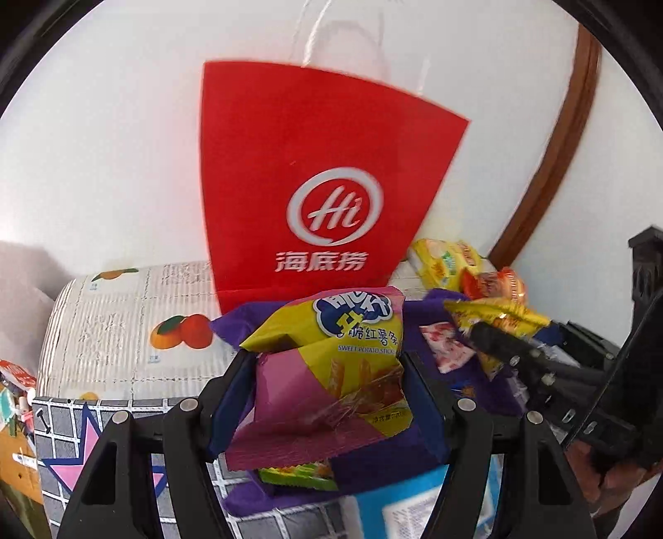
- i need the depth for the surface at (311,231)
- 22.8 centimeters.
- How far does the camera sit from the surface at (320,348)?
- 9.6 centimeters.
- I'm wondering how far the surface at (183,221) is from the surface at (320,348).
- 29.4 centimeters.
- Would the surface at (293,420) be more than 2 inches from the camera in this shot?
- Yes.
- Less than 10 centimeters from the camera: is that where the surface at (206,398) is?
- Yes.
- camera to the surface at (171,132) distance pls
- 20.4 centimeters.
